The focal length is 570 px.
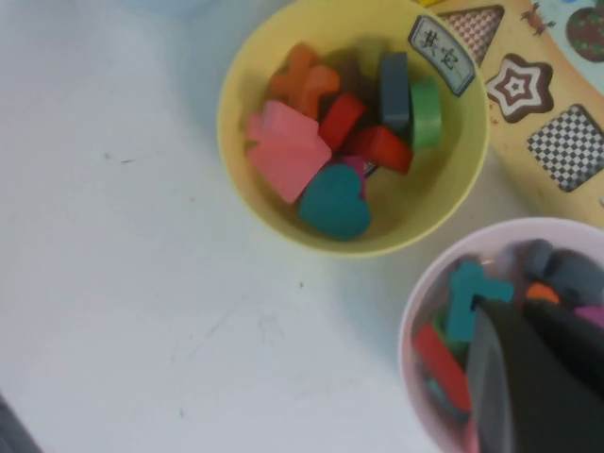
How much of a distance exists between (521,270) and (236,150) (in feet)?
0.489

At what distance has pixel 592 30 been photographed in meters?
0.288

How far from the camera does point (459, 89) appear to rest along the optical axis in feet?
0.870

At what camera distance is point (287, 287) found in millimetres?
292

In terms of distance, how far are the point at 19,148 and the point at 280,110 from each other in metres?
0.153

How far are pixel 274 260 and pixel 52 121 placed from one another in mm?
143

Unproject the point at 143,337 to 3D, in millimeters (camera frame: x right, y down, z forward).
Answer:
(-77, 54, 294)

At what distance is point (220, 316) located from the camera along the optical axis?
29.3 centimetres

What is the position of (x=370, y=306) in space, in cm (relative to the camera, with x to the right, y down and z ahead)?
(3.8, 3.7, 28.7)

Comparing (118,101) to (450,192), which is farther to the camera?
(118,101)

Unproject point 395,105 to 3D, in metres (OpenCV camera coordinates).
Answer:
(0.047, -0.059, 0.263)

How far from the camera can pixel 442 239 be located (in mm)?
286

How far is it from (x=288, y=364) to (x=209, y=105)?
5.59 inches

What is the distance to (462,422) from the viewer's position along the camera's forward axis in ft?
0.873

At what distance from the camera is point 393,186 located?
0.288 metres

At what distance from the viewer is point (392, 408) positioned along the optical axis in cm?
28.1

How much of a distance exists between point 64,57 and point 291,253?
6.50 inches

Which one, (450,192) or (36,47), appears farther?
(36,47)

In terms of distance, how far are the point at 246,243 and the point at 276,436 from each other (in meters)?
0.098

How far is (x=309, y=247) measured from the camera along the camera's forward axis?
0.251m
